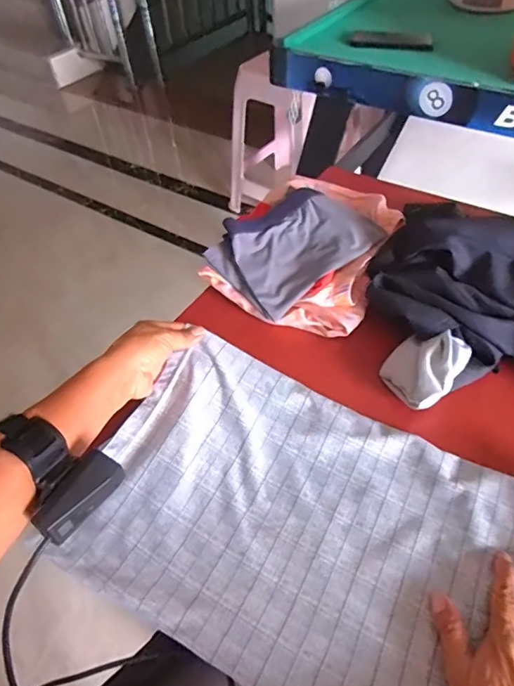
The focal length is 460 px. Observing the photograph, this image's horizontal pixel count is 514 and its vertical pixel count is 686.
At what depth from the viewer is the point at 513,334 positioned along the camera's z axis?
0.507 m

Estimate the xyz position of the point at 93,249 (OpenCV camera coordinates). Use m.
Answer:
(-0.579, -0.331, 1.648)

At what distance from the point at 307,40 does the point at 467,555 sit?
955 mm

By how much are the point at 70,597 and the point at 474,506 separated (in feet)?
2.714

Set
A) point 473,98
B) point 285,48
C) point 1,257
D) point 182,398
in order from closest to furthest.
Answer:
point 182,398 < point 473,98 < point 285,48 < point 1,257

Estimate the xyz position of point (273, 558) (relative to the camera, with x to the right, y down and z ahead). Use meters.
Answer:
(0.015, 0.192, 0.414)

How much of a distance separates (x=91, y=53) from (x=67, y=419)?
8.405 ft

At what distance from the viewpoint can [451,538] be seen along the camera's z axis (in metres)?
0.416

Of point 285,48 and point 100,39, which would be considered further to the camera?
point 100,39

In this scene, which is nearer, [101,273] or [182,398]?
[182,398]

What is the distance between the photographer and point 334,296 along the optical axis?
0.573 m

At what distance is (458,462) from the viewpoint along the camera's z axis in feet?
1.489

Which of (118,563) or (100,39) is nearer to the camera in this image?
(118,563)

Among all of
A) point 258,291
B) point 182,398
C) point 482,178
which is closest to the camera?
point 182,398

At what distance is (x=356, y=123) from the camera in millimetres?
1482

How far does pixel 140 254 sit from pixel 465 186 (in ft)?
3.679

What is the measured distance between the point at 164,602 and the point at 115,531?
0.264 ft

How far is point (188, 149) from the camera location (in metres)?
2.421

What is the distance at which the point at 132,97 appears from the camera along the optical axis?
8.412 feet

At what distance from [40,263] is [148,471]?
1419 mm

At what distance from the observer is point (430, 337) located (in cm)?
51.5

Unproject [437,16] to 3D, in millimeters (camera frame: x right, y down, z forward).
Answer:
(411, -746, 1056)

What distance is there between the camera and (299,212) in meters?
0.631
